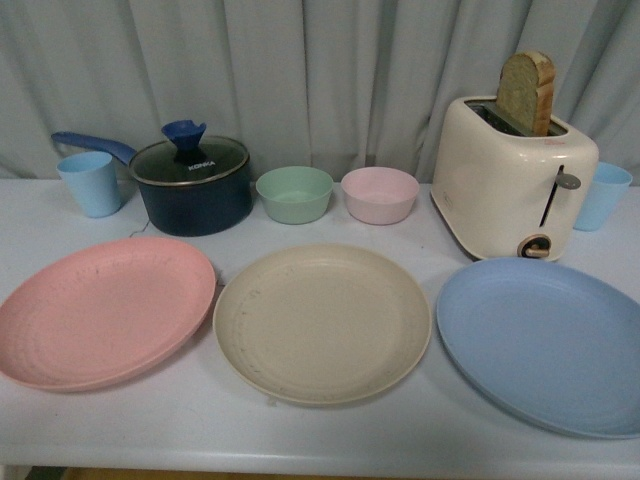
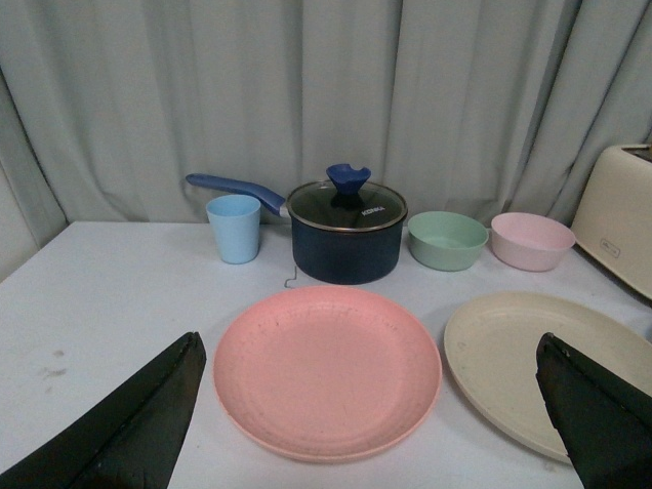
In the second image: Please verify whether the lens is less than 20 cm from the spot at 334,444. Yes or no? no
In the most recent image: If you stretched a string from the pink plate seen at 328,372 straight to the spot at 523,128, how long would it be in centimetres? 45.0 cm
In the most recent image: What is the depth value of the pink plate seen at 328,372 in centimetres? 43.0 cm
